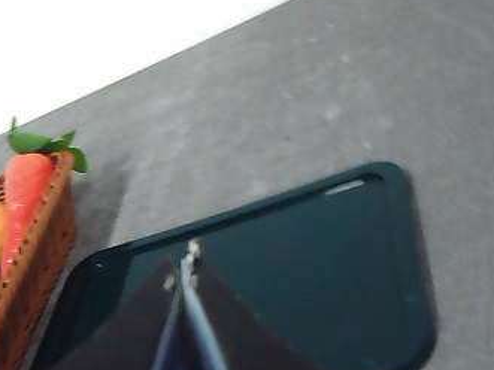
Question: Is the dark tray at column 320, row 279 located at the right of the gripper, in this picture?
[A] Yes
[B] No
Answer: A

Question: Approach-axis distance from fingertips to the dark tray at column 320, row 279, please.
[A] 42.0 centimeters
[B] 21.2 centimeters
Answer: B

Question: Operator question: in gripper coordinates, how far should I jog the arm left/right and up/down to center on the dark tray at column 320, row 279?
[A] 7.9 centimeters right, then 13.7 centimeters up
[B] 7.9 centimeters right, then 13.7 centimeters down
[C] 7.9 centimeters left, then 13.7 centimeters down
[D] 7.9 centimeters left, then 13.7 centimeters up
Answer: B

